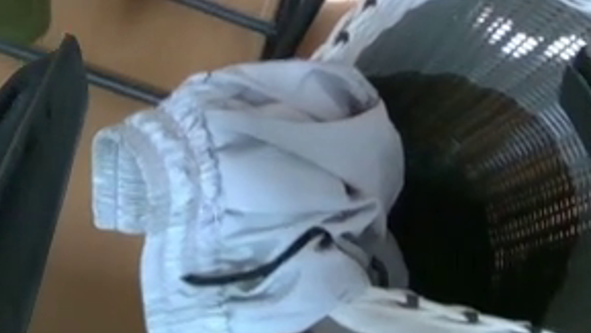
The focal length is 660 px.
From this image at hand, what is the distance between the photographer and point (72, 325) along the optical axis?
715mm

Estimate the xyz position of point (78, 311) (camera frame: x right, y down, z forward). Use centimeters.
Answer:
(-22.9, 15.3, 72.0)

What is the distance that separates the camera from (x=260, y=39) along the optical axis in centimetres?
89.4

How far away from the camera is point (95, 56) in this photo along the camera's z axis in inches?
31.79

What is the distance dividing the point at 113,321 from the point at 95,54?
318 mm

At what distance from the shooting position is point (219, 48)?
864mm

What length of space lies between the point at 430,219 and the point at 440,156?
0.084 m

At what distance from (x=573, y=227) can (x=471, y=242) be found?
140 mm

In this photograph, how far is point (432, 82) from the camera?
2.688 ft

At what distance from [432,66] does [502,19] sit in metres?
0.110

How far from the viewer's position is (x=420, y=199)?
2.880ft

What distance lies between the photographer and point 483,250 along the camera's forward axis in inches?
34.51

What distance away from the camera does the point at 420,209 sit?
0.874 m

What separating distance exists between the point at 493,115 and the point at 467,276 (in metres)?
0.206

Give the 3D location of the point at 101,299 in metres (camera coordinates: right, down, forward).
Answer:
(-0.208, 0.142, 0.730)

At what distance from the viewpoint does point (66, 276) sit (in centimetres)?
72.6

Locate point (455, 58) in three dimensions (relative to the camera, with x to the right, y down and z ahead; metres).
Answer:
(0.187, -0.127, 0.778)

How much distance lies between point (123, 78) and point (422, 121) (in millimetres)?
378
